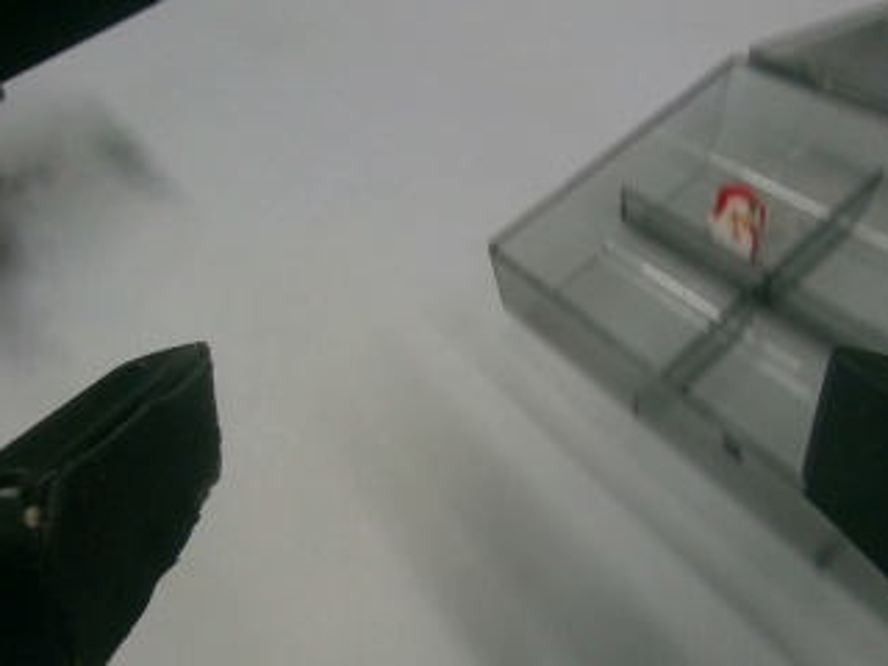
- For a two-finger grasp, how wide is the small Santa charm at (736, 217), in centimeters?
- 1.7 centimeters
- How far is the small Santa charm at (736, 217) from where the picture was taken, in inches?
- 8.4 inches
